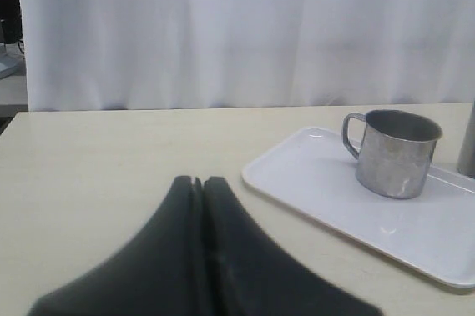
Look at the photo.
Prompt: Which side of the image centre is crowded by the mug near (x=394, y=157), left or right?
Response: right

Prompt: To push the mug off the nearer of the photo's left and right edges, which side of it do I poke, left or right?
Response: left

